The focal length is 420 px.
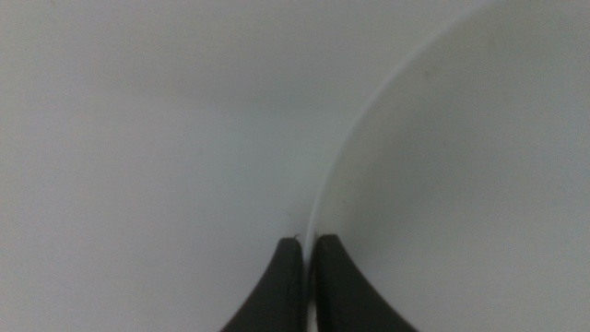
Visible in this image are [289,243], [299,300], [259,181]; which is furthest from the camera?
[259,181]

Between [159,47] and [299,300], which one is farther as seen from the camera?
[159,47]

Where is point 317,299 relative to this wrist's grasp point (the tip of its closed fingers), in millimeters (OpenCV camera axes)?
(2, 3, -12)

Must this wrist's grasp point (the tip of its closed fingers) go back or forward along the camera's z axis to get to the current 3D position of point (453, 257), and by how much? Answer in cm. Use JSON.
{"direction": "forward", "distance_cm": 1.9}

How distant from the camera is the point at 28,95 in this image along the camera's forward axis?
0.126m

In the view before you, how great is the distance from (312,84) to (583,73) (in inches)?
3.39

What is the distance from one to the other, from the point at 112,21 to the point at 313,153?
0.073 metres

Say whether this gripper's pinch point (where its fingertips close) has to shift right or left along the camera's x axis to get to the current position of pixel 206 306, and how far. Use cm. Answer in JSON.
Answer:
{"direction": "left", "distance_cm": 3.3}

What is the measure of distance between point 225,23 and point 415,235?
3.56 inches

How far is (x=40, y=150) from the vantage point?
0.128 m

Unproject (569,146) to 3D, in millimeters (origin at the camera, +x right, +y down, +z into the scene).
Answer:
(89, -6, 136)

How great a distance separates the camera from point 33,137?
0.419 feet

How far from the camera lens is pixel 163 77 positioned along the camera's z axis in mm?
129

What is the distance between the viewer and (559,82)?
13.3 centimetres

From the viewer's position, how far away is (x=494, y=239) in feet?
0.455

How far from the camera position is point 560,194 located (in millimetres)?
138

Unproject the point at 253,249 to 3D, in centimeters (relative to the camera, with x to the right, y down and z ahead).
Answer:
(-1.4, 2.8, 13.8)

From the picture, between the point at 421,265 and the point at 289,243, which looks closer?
the point at 289,243

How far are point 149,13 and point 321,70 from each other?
55 mm

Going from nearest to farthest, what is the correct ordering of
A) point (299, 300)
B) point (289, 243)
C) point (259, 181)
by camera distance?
point (299, 300)
point (289, 243)
point (259, 181)

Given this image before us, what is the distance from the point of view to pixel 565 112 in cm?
13.5

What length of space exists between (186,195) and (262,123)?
0.110ft

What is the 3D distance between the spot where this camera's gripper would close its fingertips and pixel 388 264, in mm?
32

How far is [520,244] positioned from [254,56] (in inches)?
4.19

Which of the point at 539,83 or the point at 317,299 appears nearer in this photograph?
the point at 317,299

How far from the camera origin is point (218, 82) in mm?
131

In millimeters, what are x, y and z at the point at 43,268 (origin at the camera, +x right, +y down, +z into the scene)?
(-79, 33, 133)
